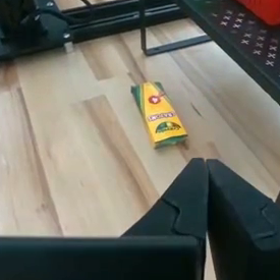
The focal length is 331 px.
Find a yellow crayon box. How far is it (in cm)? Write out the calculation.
Pixel: (159, 117)
Edge pixels: (142, 119), (172, 108)
Size in the image = sqrt((172 - 142)^2 + (119 - 108)^2) = 32 px
Physical size ≈ 3.7 cm
Distance = focal length * physical size / size in the image = 331 * 3.7 / 32 = 38.3 cm
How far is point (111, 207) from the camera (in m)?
0.307
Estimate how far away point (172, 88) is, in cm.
43.4
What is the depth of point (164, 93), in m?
0.410
